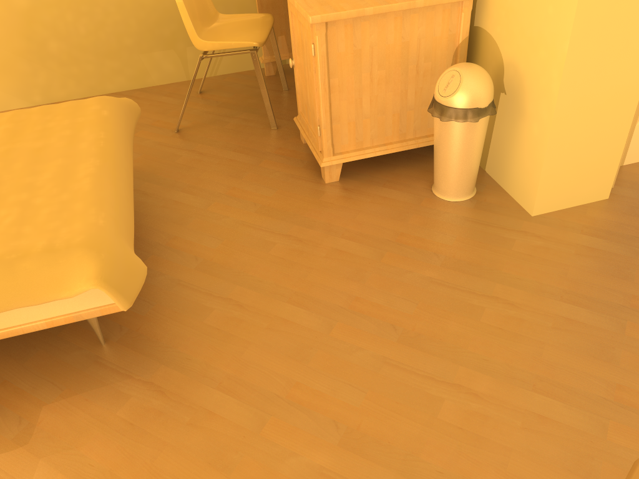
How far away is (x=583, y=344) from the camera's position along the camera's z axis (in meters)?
1.64

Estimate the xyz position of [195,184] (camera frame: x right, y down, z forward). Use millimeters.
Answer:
(-557, -246, 2489)

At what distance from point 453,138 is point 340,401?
1.09 metres

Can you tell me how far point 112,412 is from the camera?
156 cm

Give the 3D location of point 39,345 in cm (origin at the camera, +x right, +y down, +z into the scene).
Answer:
(-90, 34, 178)

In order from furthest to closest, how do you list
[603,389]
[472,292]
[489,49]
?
[489,49]
[472,292]
[603,389]

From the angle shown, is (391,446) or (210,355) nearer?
(391,446)

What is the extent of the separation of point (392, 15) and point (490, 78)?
439 millimetres

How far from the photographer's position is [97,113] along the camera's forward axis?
2.14 m

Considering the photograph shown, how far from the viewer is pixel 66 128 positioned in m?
2.04

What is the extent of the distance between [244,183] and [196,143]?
50cm

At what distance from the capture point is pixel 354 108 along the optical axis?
7.46ft

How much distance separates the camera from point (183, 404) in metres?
1.56

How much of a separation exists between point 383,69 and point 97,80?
6.46 feet

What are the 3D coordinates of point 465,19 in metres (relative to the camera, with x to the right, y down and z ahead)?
(0.57, -0.86, 2.16)

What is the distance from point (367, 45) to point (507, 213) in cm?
85

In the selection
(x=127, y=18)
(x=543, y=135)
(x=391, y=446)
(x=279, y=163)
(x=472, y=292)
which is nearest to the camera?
(x=391, y=446)

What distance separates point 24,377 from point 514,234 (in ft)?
5.66

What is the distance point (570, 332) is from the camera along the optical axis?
1680mm

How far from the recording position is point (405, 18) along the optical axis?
2107mm

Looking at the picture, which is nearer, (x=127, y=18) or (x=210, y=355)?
(x=210, y=355)

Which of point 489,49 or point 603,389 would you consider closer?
point 603,389

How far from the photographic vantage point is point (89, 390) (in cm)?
162
